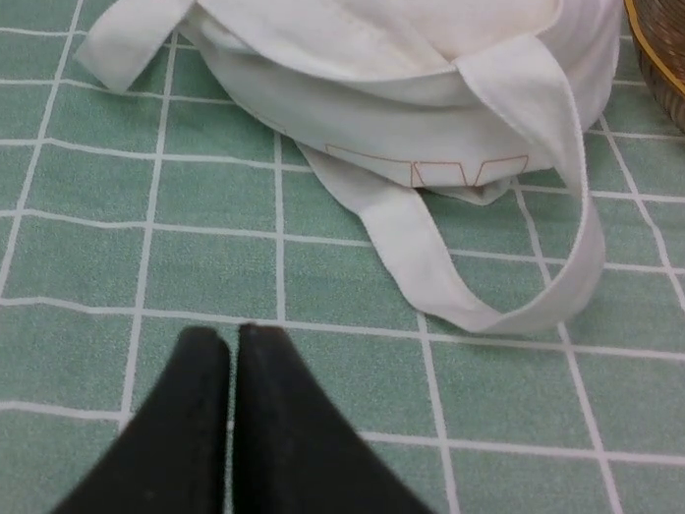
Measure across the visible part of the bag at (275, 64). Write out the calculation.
Physical size ≈ 19.7 cm
Edge pixels: (79, 61), (614, 71)
Size in pixels = sqrt((614 - 79)^2 + (71 - 61)^2) = 535 px
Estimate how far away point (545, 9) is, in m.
0.281
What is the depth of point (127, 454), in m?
0.084
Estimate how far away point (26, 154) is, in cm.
33.8
